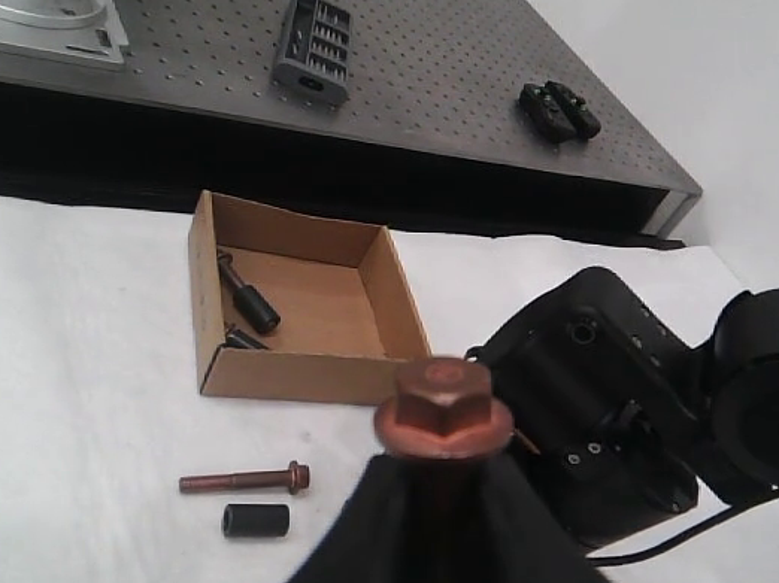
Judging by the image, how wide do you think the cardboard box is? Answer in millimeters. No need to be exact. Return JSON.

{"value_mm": 158}

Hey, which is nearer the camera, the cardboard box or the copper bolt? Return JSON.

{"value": "copper bolt"}

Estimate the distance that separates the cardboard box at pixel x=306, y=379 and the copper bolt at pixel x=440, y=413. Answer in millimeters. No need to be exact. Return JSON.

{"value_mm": 388}

